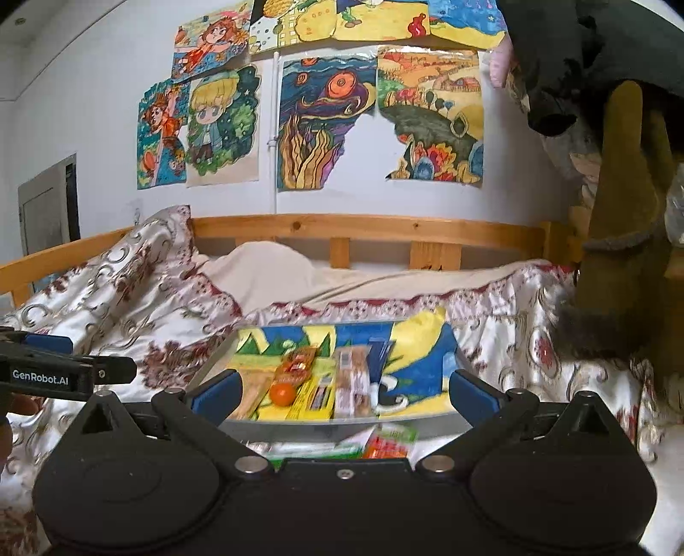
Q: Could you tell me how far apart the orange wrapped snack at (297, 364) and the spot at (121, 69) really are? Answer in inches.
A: It's about 51.1 inches.
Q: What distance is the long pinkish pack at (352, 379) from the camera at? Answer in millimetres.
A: Close to 356 millimetres.
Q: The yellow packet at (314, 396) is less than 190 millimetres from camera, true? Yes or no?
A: no
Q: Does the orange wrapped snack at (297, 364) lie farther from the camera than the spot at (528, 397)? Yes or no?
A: yes
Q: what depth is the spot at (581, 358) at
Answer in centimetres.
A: It's about 32.4 centimetres away.
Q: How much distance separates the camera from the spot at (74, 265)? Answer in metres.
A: 0.525 metres, roughly.
